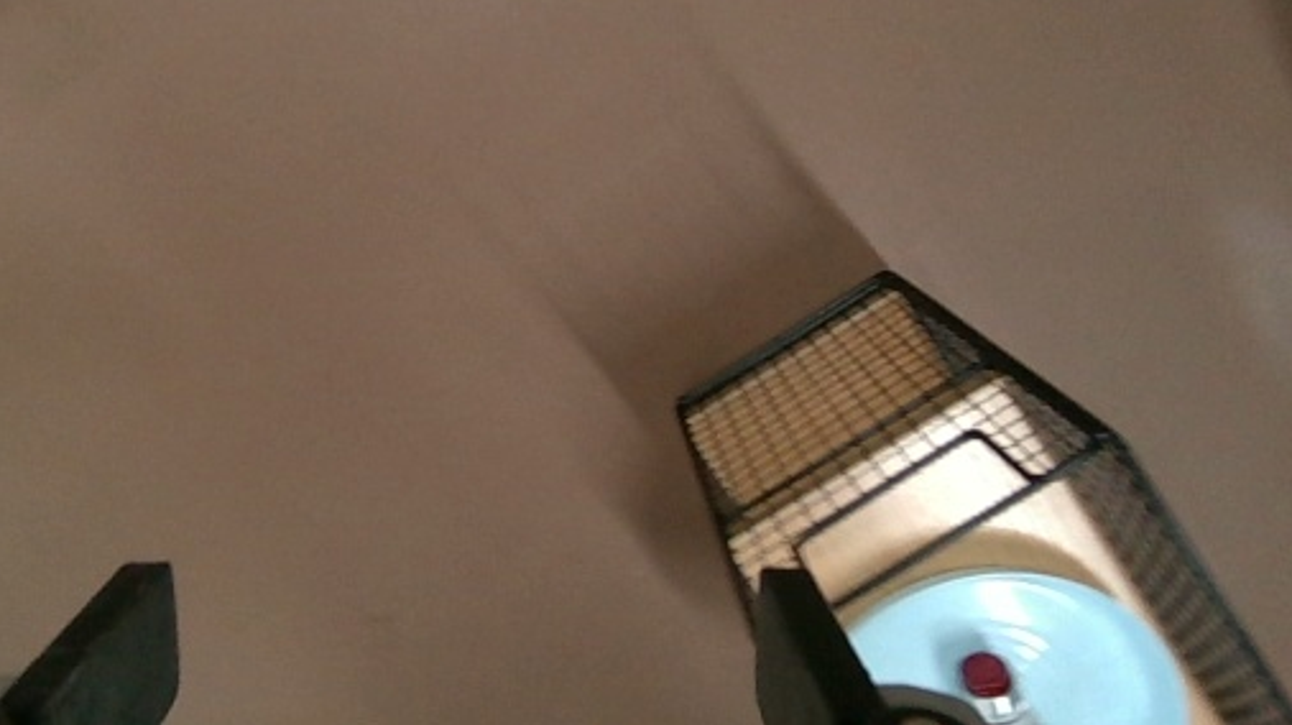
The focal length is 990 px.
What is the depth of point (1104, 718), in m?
0.485
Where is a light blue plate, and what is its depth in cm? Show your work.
Location: (1096, 672)
Edges: (893, 597), (1185, 720)
Span in the image = √((1185 − 893)² + (720 − 597)²) = 317 px
Actual span ≈ 15.7 cm
Depth = focal length × actual span ÷ span in the image = 990 × 15.7 ÷ 317 = 49.0 cm
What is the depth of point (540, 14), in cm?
57.7
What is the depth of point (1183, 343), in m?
0.610
